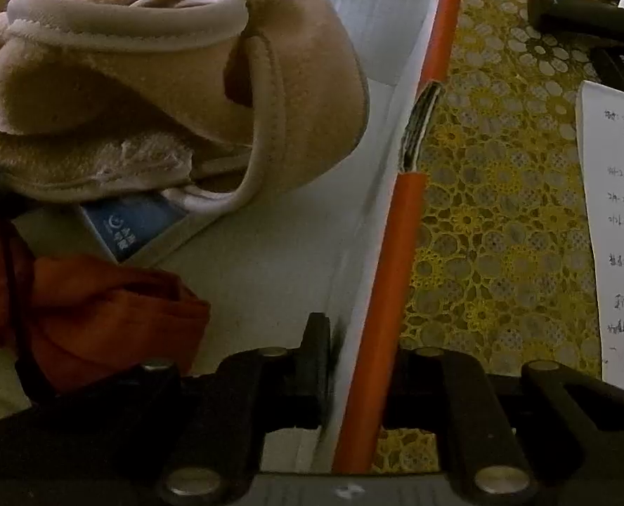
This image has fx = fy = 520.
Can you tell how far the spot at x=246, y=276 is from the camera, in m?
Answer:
0.213 metres
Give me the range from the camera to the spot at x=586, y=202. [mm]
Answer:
252 millimetres
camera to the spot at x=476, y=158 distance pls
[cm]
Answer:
25.4 centimetres
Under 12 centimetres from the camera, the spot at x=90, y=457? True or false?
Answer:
True
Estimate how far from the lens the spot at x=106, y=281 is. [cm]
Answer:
16.9 centimetres
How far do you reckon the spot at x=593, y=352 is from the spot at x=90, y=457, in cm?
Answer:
23.4 centimetres
